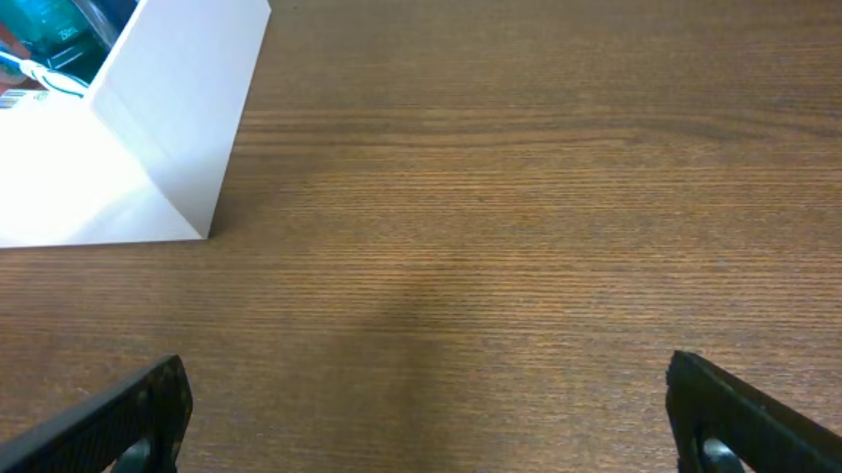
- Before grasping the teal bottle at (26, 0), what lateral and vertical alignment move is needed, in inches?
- Shift 8 inches to the left and 3 inches up.
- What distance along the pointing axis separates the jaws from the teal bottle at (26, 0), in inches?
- Something like 8 inches.
